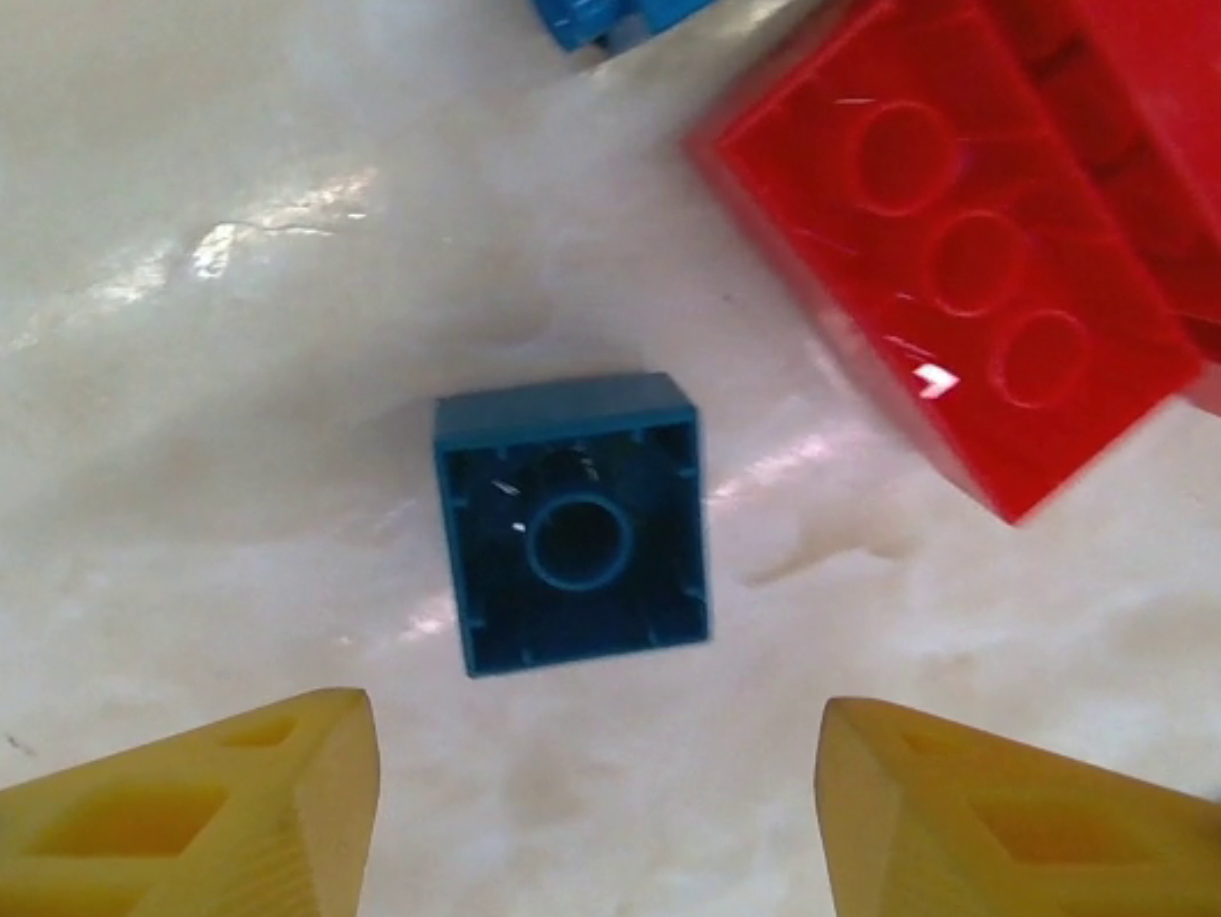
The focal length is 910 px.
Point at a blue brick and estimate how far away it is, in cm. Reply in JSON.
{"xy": [567, 480], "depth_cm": 11.4}
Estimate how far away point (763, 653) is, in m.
0.145
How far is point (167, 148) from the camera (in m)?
0.112
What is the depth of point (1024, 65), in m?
0.103
